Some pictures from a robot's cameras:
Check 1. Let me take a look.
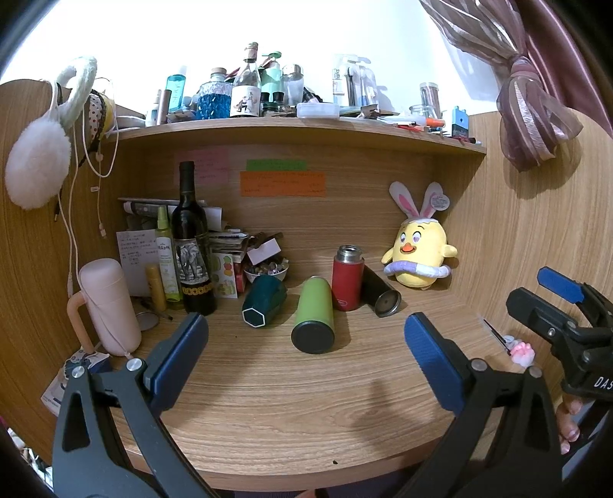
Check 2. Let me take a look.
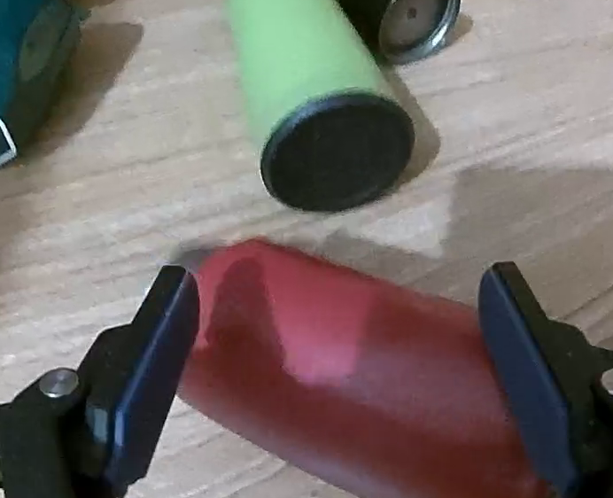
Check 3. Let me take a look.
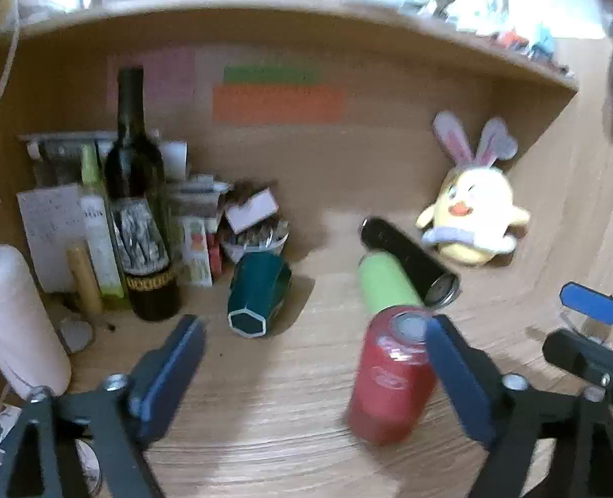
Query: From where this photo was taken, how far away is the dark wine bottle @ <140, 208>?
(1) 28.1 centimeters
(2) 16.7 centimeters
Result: 1
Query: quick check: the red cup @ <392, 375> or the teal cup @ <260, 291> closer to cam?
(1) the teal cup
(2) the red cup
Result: 2
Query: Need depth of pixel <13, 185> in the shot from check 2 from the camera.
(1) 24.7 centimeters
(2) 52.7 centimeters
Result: 1
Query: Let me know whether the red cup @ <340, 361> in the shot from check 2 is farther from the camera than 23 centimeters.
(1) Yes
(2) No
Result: 2
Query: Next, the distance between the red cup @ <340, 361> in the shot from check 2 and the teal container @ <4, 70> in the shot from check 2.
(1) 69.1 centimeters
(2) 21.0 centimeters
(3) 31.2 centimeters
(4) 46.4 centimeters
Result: 2
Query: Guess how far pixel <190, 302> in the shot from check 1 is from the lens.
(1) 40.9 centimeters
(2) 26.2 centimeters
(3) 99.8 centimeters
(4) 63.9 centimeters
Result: 1
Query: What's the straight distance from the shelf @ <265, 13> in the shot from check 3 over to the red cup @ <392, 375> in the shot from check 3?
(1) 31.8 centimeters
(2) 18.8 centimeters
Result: 1
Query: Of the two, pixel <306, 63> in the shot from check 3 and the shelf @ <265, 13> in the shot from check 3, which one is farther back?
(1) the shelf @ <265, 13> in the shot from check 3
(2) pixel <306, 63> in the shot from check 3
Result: 2
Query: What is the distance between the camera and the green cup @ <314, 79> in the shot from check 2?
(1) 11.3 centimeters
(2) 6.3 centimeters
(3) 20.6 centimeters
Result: 3
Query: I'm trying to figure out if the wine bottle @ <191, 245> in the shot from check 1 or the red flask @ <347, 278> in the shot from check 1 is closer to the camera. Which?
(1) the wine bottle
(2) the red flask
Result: 1
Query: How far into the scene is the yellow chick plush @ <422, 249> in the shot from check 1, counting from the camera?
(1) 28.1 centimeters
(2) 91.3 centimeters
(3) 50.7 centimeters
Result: 3
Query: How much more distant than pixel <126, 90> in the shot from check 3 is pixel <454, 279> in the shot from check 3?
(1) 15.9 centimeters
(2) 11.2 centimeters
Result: 1
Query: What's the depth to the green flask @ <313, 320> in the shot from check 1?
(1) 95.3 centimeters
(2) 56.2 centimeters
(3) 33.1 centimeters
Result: 3
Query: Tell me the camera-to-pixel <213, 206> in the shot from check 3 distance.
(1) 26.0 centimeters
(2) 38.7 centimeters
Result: 2
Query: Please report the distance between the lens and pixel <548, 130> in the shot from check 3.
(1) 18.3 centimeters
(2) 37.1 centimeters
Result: 2
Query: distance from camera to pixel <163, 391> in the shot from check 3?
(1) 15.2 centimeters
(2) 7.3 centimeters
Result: 2
